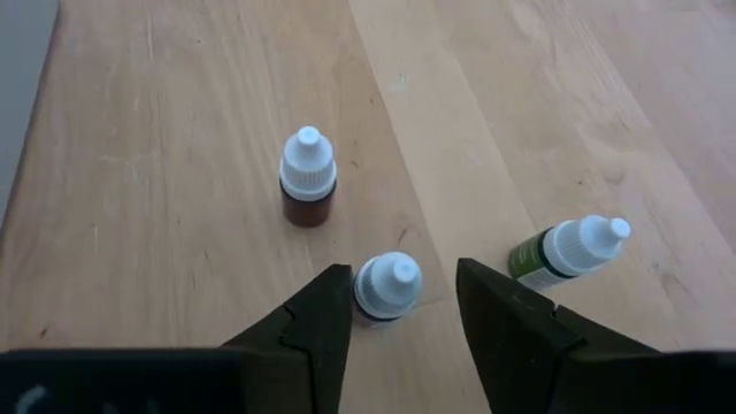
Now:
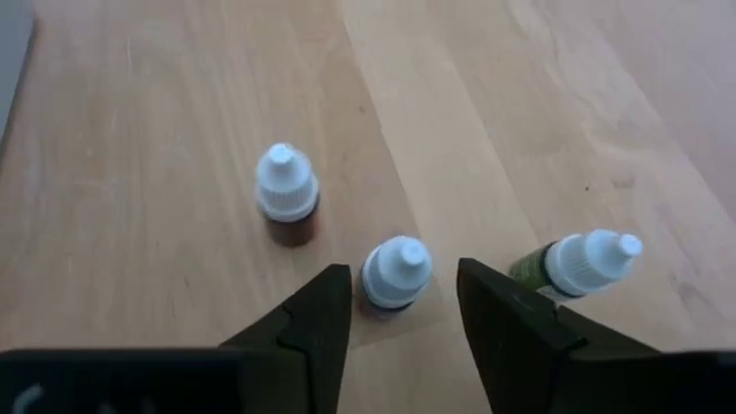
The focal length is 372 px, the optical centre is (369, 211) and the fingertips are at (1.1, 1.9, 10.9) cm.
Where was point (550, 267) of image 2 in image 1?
[547, 249]
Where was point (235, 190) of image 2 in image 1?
[252, 171]
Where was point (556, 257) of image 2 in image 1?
[552, 239]
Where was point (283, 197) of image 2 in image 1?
[308, 176]
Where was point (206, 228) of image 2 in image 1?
[224, 206]
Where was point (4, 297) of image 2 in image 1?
[34, 267]
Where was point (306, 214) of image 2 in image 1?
[325, 194]
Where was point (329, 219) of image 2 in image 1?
[341, 202]
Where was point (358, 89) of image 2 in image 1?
[368, 81]
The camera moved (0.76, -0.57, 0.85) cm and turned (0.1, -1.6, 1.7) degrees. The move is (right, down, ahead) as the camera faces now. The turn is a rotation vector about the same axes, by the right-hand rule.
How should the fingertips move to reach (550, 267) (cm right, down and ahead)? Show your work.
Match in image 1: (547, 249)
Lens distortion: small
Corrected for the turn = (547, 249) rotated by (-0.1, 1.6, -1.7) degrees = (561, 245)
Shift in y = 245 - 267 = -22 px
Pixels from centre = 245 - 211 = 34 px
Depth = (focal length * move down - pixels from centre * move ahead) / shift = (372 * (-0.57) - 34 * 0.85) / (-22) = (-212.04 - 28.9) / (-22) = -240.94 / (-22) = 11.0 cm
Right of the camera = (x - centre x) * depth / focal length = (550 - 369) * 11.0 / 372 = 5.4 cm
Down from the camera = (y - centre y) * depth / focal length = (267 - 211) * 11.0 / 372 = 1.7 cm
From the fingertips = (right, down, depth) - fingertips = (5.4, 1.7, 11.0) - (1.1, 1.9, 10.9) = (4.3, -0.2, 0.1) cm
If I closed now, would that point be between the fingertips? maybe
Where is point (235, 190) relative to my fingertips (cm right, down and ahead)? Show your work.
Match in image 1: (252, 171)
Lens distortion: small
Corrected for the turn = (252, 171) rotated by (-0.1, 1.6, -1.7) degrees = (262, 175)
Shift in x = 262 - 235 = 27 px
Pixels from centre = 262 - 369 = -107 px
Depth = (focal length * move right - pixels from centre * move ahead) / shift = (372 * 0.76 - (-107) * 0.85) / 27 = (282.72 - (-90.95)) / 27 = 373.67 / 27 = 13.8 cm
Right of the camera = (x - centre x) * depth / focal length = (235 - 369) * 13.8 / 372 = -5.0 cm
Down from the camera = (y - centre y) * depth / focal length = (190 - 211) * 13.8 / 372 = -0.8 cm
From the fingertips = (right, down, depth) - fingertips = (-5.0, -0.8, 13.8) - (1.1, 1.9, 10.9) = (-6.1, -2.7, 2.9) cm
If I closed now, would that point be between the fingertips? no
